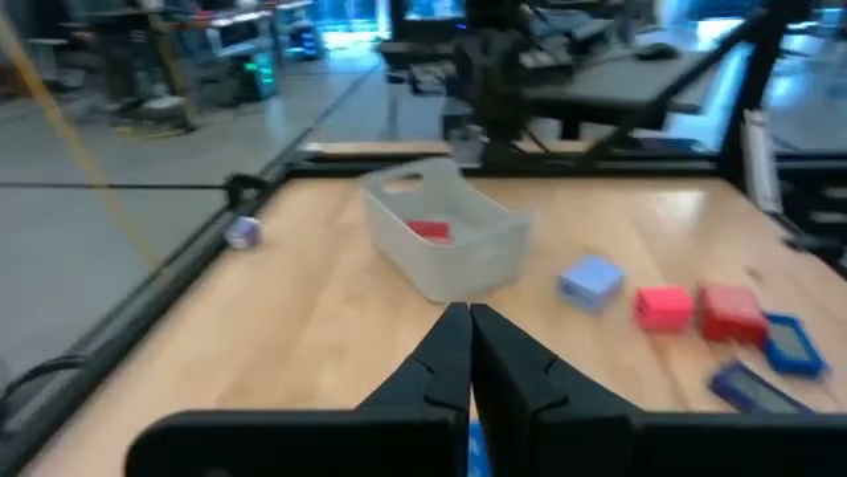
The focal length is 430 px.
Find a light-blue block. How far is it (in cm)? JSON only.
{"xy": [592, 278], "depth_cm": 43.8}
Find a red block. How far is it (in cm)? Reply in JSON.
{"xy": [733, 318], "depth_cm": 37.9}
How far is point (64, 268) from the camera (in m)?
2.066
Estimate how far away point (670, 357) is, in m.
0.383
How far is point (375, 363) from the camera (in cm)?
39.3
